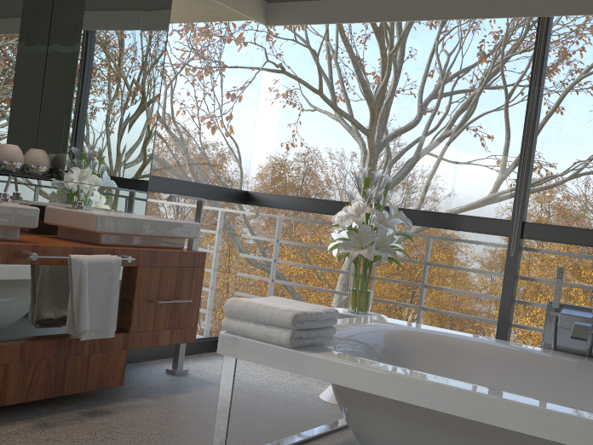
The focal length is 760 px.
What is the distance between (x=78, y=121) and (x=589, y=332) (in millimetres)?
2544

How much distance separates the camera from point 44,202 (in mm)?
3618

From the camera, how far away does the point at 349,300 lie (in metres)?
4.06

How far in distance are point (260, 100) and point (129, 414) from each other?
502 cm

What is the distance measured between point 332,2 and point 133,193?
5.82ft

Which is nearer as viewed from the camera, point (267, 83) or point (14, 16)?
point (14, 16)

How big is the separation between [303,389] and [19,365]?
5.61ft

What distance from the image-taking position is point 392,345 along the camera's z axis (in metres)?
3.45

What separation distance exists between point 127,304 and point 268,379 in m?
1.13

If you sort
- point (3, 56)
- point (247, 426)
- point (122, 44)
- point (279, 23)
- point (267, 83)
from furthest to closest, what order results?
point (267, 83)
point (279, 23)
point (122, 44)
point (3, 56)
point (247, 426)

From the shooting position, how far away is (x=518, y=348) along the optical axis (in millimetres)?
3367

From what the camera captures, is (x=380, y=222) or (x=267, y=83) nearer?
(x=380, y=222)

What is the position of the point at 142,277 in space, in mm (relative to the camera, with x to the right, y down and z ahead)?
(-734, 262, 3584)

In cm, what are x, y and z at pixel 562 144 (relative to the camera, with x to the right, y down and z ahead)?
(202, -59, 581)

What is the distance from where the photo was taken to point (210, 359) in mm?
4704

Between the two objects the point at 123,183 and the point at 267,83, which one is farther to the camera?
the point at 267,83

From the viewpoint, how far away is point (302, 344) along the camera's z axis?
103 inches

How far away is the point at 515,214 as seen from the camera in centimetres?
410

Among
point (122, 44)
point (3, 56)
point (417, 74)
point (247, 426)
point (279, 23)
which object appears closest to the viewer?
point (247, 426)

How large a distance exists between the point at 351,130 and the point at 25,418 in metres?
15.7

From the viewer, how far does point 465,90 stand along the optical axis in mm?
18050

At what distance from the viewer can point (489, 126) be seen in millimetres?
6191

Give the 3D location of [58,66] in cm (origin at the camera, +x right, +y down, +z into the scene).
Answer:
(-119, -78, 375)
